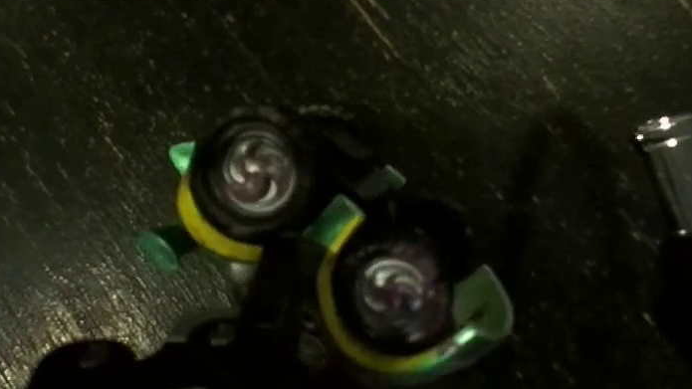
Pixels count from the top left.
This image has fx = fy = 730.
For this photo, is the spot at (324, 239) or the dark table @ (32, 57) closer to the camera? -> The spot at (324, 239), by the look of it.
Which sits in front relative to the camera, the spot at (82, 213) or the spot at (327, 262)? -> The spot at (327, 262) is nearer.
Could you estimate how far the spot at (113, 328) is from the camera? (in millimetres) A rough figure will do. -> 218 millimetres, roughly.
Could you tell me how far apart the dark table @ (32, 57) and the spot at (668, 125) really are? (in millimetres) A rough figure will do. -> Looks like 192 millimetres.
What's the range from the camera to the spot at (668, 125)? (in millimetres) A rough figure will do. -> Estimated at 206 millimetres.
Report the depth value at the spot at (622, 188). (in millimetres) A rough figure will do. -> The depth is 206 millimetres.
